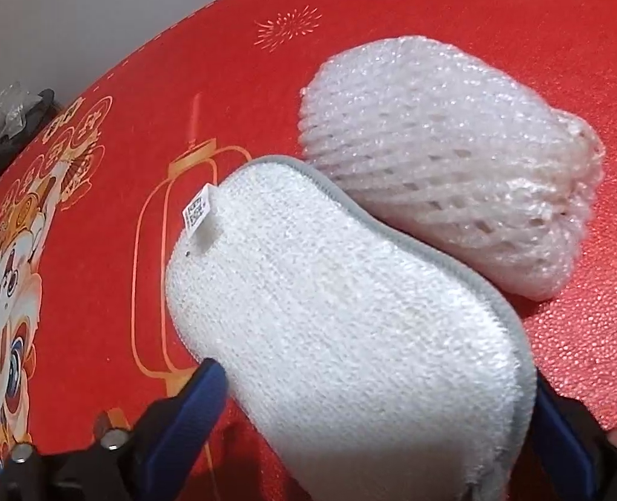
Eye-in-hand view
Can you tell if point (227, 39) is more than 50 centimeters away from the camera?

no

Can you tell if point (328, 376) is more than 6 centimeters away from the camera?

yes

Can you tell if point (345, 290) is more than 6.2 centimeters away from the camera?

yes

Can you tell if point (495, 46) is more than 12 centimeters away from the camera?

yes

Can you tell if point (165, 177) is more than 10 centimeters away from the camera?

yes

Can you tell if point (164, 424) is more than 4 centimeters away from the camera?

yes

